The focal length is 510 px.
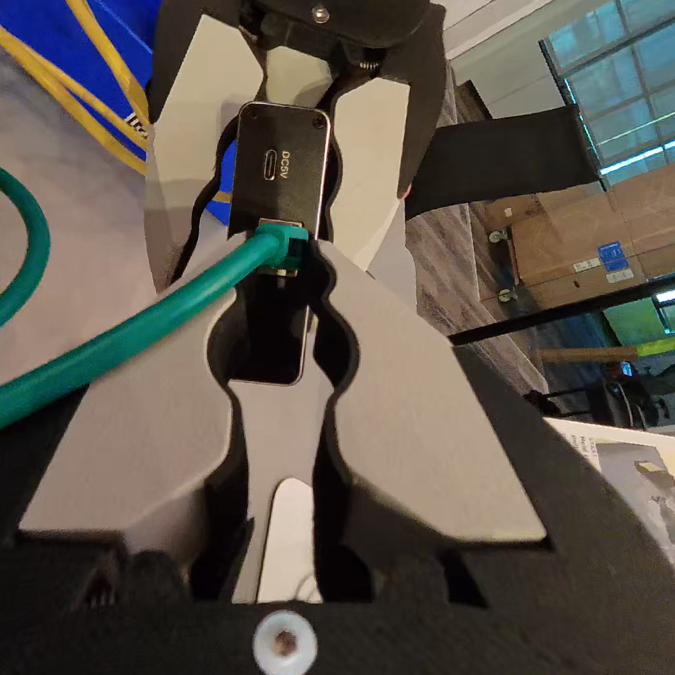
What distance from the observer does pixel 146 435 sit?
7.5cm

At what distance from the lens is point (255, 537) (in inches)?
18.07

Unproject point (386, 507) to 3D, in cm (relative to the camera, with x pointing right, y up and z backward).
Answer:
(0.6, -2.2, -7.1)

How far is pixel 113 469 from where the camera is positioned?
0.070 m

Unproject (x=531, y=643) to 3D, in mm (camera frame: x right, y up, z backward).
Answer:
(18, -29, -55)

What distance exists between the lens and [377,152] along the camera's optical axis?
0.176 m

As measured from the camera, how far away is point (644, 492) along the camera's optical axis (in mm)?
460

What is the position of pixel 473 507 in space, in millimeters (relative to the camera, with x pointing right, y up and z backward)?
(17, -22, -72)

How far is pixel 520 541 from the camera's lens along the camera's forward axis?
0.225ft

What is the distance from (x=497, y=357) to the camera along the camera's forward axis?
12.080 ft

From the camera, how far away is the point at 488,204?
4630mm

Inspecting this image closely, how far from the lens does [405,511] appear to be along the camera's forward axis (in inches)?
2.75
